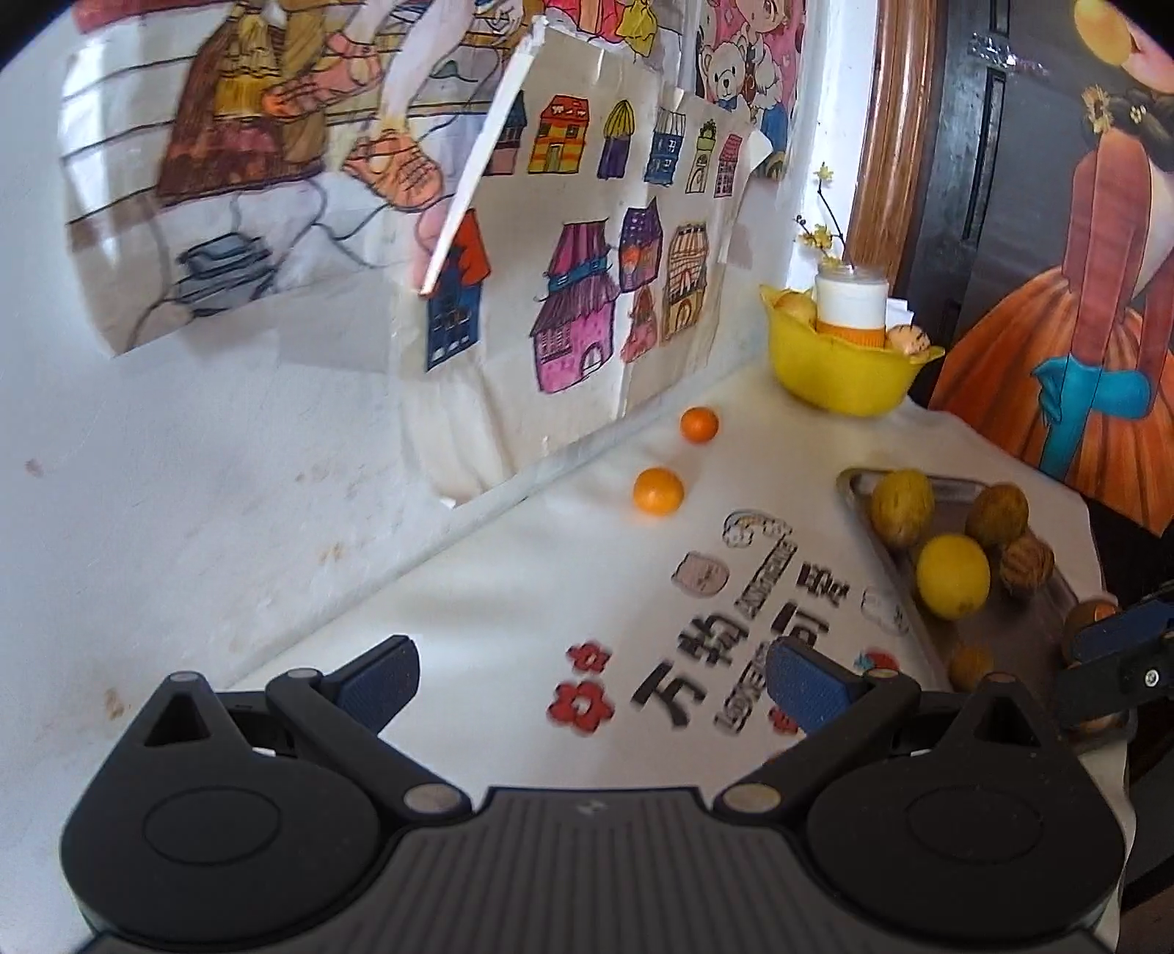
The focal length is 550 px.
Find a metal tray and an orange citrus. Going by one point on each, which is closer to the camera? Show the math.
Metal tray: at (1021, 634), depth: about 30.8 cm
Orange citrus: at (658, 492), depth: about 37.1 cm
Depths: 30.8 < 37.1
Answer: metal tray
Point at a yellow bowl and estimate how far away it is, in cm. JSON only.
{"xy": [837, 376], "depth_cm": 50.8}
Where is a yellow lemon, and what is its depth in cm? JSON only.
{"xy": [952, 564], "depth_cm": 30.2}
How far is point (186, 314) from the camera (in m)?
0.151
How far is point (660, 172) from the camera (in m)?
0.330
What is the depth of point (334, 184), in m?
0.176
